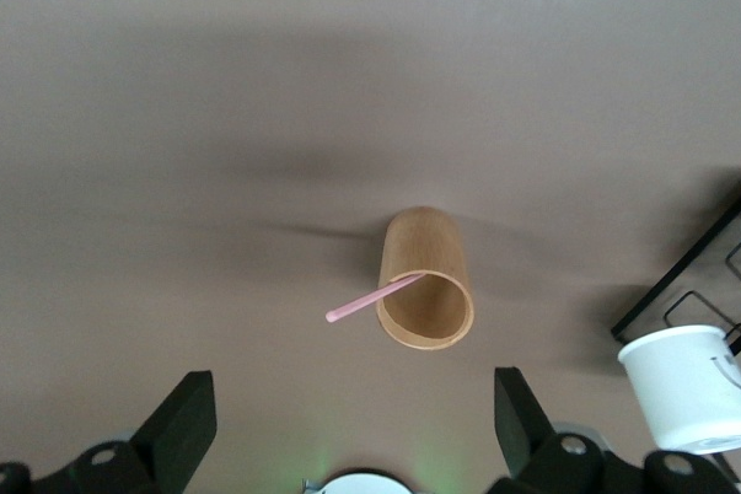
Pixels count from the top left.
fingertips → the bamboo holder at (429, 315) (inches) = 11
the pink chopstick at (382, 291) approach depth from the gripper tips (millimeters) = 201
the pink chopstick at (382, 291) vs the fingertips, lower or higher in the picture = higher
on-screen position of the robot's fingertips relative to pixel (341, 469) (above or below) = above
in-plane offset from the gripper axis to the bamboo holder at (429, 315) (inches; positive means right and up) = [2, -3]
